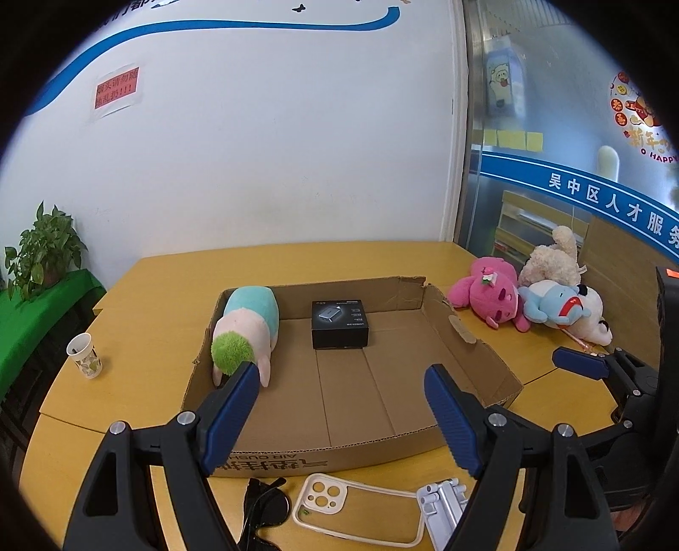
A straight line from the black charger box at (338, 323) to the pink plush at (492, 293) would be 35.8 cm long.
The z-distance from the camera to the pastel plush at (246, 333) is 34.9 cm.
Subtracting the depth of the grey folding stand at (441, 505) from that of the pink plush at (492, 293) gives 31.7 cm.
The blue plush at (556, 303) and the point at (346, 164) differ in depth, and the closer of them is the blue plush at (556, 303).
Taking depth into account, the pastel plush at (246, 333) and the cream plush at (552, 259) are 71.0 cm apart.
The cream plush at (552, 259) lies at roughly 50.5 cm from the camera.
